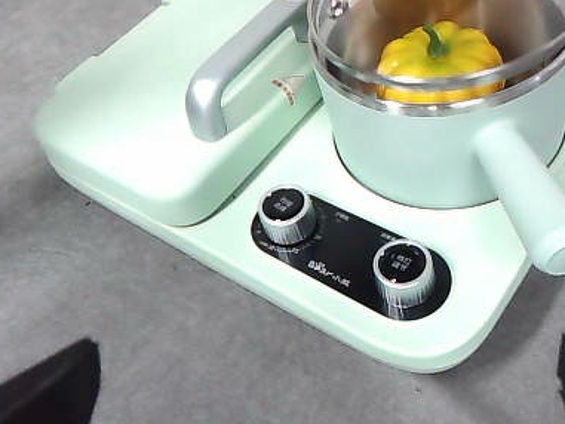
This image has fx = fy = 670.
Which one is farther, camera-wise: point (561, 403) or point (166, 248)?
A: point (561, 403) B: point (166, 248)

B

What distance is point (488, 374) from the camera at?
A: 0.84 metres B: 0.18 metres C: 0.39 metres D: 0.08 metres

C

In this image, which is closer: point (426, 111) or point (331, 251)?
A: point (331, 251) B: point (426, 111)

B

